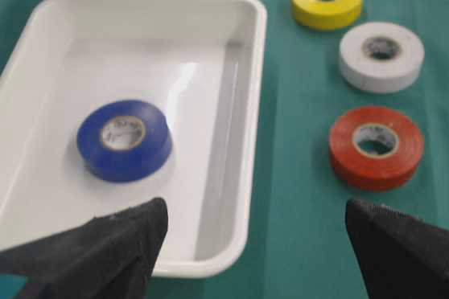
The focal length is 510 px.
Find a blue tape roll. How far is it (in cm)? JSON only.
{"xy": [124, 141], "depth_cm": 43.2}
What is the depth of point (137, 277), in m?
0.142
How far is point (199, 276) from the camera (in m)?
0.327
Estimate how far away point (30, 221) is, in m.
0.401
